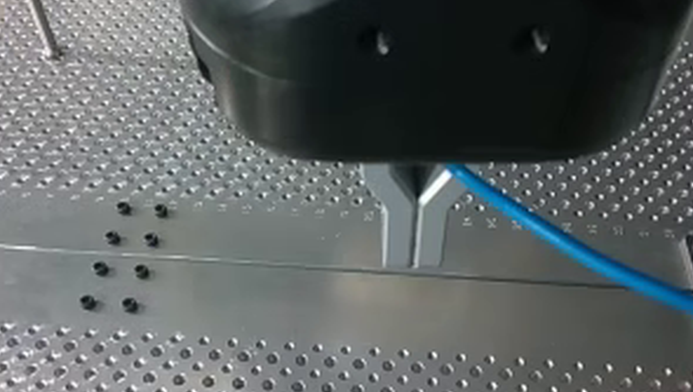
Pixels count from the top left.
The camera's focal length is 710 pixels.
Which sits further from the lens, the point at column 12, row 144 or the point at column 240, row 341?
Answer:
the point at column 12, row 144
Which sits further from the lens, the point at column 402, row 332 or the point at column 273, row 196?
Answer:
the point at column 273, row 196
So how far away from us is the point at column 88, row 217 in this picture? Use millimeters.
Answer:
574 mm
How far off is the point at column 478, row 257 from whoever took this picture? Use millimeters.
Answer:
550 mm
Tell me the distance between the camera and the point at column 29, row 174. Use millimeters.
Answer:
606 mm
